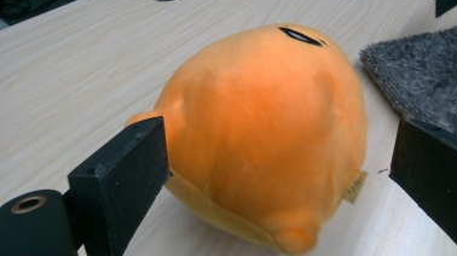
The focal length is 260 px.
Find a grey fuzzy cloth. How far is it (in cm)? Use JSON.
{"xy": [449, 81], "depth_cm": 22.7}
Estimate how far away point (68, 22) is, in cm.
34.2
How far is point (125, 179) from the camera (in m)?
0.07
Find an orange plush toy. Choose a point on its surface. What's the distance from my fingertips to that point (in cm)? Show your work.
Where the fingertips would meet: pixel (278, 128), depth ≈ 11.4 cm
Orange plush toy: pixel (266, 135), depth ≈ 11.3 cm
Forward = object depth − fingertip depth = 11.3 − 11.4 = -0.1 cm
Right of the fingertips ≈ -0.5 cm
Down from the fingertips ≈ 0.3 cm
Total distance = √(forward² + right² + down²) = √((-0.1)² + (-0.5)² + 0.3²) = 0.6 cm
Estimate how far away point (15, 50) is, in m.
0.30
